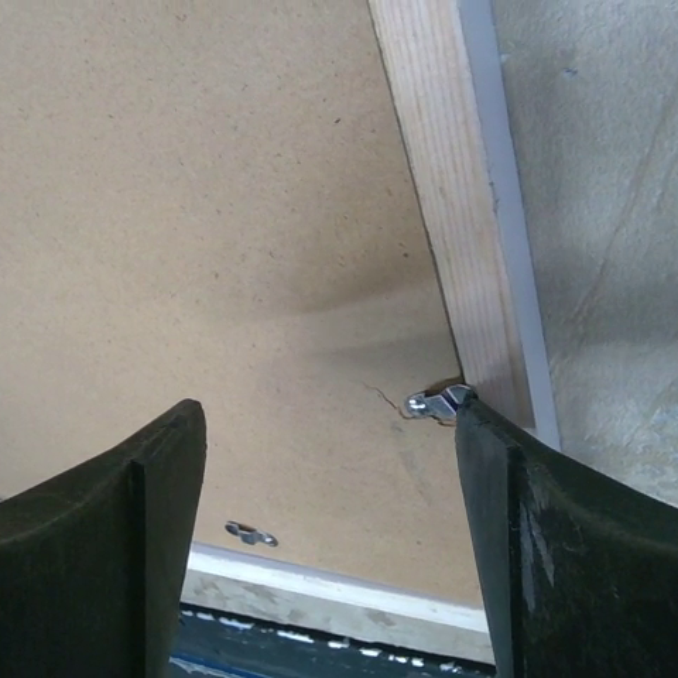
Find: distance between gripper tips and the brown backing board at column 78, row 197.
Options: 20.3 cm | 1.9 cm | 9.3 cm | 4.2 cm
9.3 cm
